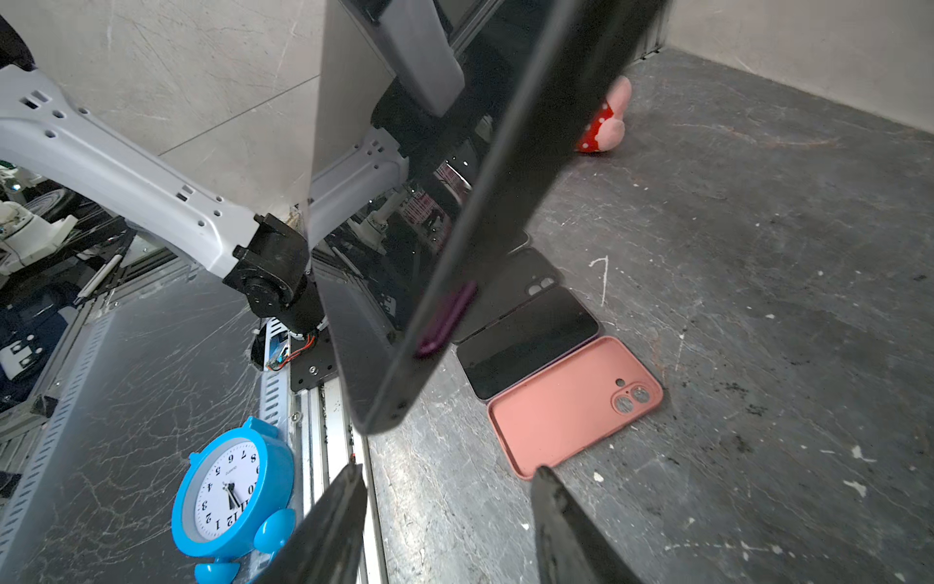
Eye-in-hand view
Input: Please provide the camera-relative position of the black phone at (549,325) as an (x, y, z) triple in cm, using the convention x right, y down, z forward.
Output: (11.0, 3.4, 36.1)
